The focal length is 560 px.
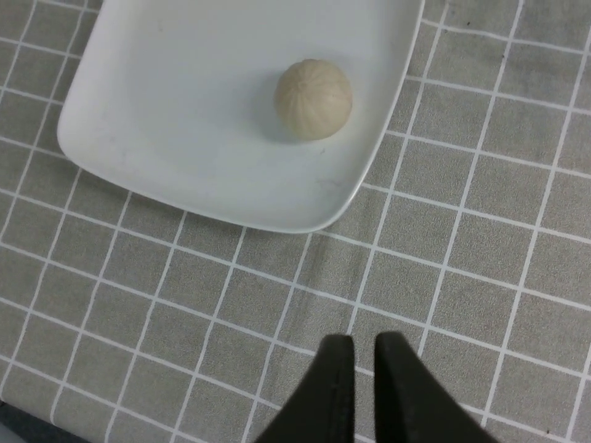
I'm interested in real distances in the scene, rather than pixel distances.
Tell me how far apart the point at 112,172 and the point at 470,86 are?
26.8 cm

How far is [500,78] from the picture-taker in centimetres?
37.1

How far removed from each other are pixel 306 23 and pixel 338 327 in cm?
22.3

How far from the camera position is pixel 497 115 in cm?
36.8

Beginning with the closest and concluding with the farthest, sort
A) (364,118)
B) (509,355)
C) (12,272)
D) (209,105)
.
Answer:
(509,355)
(364,118)
(209,105)
(12,272)

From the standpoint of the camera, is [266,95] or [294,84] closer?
[294,84]

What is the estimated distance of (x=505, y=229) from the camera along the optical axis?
0.355m

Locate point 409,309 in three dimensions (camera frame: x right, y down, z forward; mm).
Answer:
(76, 59, 367)

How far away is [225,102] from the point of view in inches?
16.82

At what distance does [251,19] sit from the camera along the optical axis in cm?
43.0

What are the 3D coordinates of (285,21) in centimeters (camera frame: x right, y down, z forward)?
(-0.7, -14.9, 42.0)

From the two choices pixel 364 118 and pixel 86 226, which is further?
pixel 86 226

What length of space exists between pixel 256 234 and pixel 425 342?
143mm

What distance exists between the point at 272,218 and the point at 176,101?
0.126 metres

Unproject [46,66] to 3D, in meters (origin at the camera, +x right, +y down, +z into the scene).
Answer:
(-0.213, -0.134, 0.504)

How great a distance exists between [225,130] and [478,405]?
0.261m

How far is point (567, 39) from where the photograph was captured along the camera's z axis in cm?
36.2

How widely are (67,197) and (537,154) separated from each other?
0.364 metres

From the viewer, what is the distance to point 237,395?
0.399 m

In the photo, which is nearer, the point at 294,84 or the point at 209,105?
the point at 294,84

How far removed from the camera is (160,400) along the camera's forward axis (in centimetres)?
41.7

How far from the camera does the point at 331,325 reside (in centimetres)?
38.3

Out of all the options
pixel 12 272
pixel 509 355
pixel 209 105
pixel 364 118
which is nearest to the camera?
pixel 509 355
